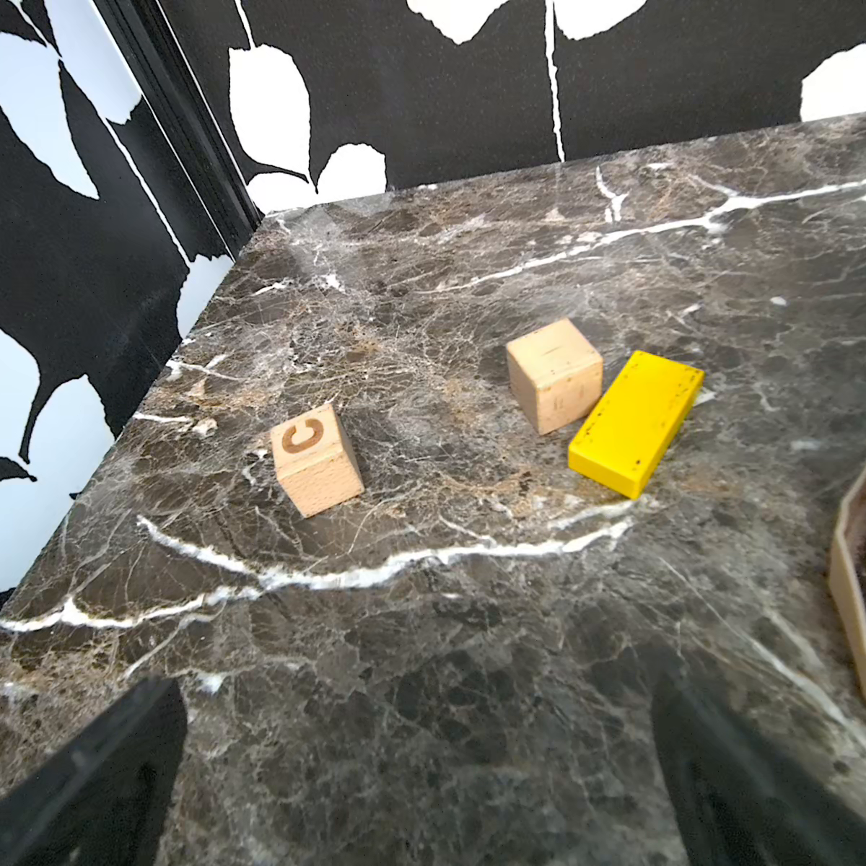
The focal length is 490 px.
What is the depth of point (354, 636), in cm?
17.9
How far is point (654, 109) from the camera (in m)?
0.35
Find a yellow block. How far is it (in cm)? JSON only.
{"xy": [626, 434], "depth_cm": 18.4}
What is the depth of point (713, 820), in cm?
8.2
